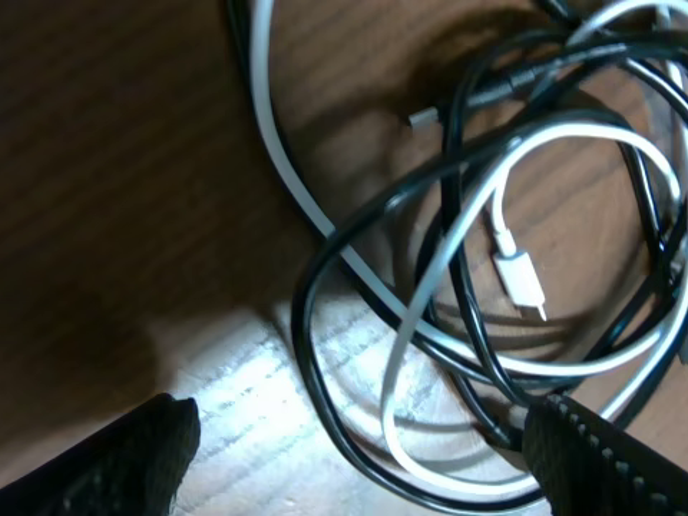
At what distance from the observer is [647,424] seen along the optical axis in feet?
0.600

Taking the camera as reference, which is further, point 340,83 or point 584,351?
point 584,351

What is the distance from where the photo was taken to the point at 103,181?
0.092 m

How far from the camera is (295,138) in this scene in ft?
0.341

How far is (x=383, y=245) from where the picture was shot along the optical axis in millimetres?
119

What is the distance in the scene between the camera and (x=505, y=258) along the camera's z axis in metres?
0.132

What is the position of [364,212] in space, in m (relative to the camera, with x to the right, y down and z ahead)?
(0.005, -0.010, 0.100)

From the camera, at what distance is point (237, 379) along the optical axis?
4.44 inches

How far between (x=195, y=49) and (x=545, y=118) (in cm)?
8.3

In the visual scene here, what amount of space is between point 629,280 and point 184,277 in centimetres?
14.6

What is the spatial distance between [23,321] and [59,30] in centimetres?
5.5

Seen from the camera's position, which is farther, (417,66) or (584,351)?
(584,351)

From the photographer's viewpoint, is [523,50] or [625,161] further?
[625,161]

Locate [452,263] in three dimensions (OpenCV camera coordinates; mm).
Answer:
(26, 1, 111)

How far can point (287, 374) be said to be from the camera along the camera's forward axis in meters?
0.117

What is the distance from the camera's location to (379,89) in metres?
0.108

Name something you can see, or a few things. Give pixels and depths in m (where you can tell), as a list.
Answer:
- white cord (273, 144)
- white plug (519, 280): 0.134 m
- black cord (303, 351)

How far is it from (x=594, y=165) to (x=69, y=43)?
13.7cm
